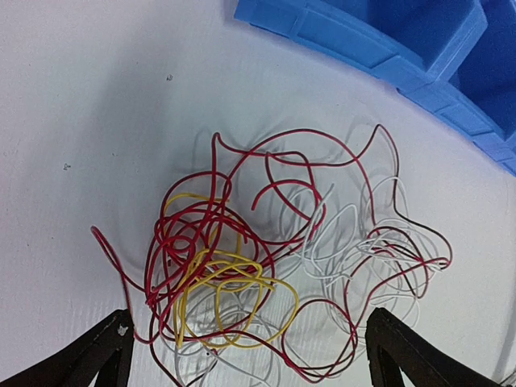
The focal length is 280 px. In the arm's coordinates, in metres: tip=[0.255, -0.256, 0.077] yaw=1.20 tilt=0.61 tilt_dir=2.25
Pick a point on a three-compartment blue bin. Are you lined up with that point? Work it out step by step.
Three-compartment blue bin: pixel (445, 52)
Going straight down, the gripper lands at: (211, 284)
Gap right in the picture ≈ 0.144 m
Gap up in the picture ≈ 0.155 m
Picture right, in the arm's axes = (cos(yaw), sin(yaw)) = (cos(1.20), sin(1.20)) = (0.362, 0.932)
Picture up, in the arm's axes = (-sin(yaw), cos(yaw)) = (-0.932, 0.362)
Move = gap right * picture right + gap up * picture up = 0.144 * (0.362, 0.932) + 0.155 * (-0.932, 0.362) = (-0.092, 0.190) m
New position = tip + move = (0.255, -0.256) + (-0.092, 0.190) = (0.163, -0.066) m
Length of the move = sqrt((-0.092)^2 + 0.190^2) = 0.211 m
Lined up (within 0.02 m)? 0.211 >= 0.02, so no
